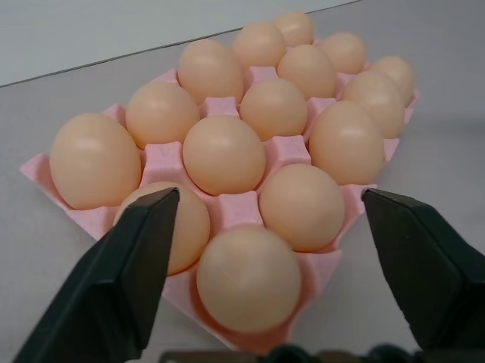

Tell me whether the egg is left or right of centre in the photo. left
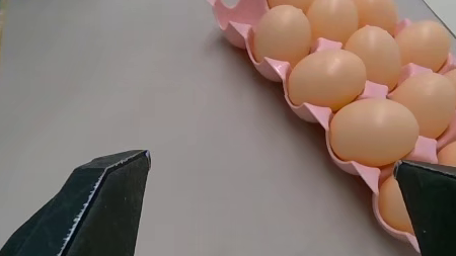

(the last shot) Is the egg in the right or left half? right
